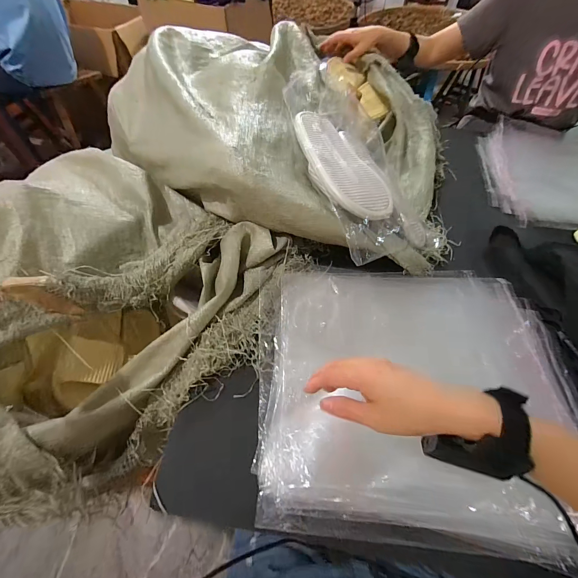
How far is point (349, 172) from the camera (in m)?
0.509
